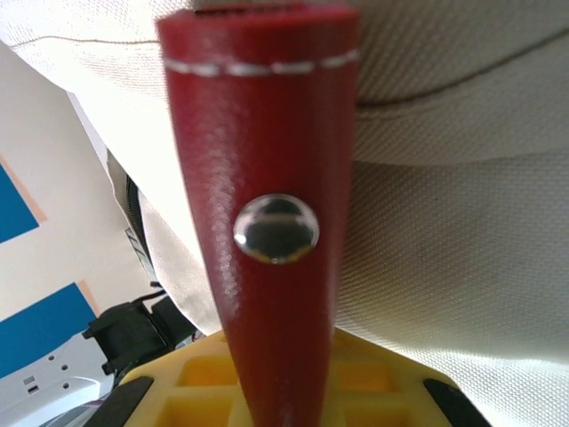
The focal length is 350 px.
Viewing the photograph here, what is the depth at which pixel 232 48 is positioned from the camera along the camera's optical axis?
1.40 inches

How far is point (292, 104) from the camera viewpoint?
0.038 metres

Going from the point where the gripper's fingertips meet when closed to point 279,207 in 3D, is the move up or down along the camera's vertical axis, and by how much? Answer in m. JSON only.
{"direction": "up", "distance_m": 0.034}

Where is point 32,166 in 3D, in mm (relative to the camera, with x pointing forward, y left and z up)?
(592, 428, 80)

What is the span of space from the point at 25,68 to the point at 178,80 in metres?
0.701

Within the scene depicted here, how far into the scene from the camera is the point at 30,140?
584mm

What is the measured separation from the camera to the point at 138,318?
0.421 meters

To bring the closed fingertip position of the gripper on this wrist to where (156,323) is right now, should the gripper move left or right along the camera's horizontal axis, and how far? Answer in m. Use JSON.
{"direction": "left", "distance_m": 0.159}

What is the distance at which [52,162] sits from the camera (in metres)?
0.610

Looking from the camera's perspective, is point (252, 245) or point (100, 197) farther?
point (100, 197)

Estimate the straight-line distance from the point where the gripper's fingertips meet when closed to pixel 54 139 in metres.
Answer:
0.670

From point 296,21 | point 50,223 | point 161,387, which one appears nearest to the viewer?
point 296,21

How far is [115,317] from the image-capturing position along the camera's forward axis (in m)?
0.411

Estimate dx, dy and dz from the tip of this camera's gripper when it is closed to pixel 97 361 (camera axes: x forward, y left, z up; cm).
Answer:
(27.7, 20.0, -12.5)

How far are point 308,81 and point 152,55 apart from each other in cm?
6.2

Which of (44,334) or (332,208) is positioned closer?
(332,208)

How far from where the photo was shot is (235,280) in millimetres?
47

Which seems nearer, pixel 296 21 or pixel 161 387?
pixel 296 21

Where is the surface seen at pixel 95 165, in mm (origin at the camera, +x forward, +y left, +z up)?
(654, 353, 91)

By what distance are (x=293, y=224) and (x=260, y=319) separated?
1.6cm

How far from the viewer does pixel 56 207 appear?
62.4cm

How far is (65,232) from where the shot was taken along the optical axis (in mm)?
640

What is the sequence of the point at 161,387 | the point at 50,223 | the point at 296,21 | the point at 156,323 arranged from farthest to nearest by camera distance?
the point at 50,223 > the point at 156,323 > the point at 161,387 > the point at 296,21

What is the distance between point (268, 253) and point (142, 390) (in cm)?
3.7

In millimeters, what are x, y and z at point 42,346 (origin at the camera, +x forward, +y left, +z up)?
(642, 446, -247)

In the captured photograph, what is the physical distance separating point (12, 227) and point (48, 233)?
53 millimetres

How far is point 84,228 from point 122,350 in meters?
0.359
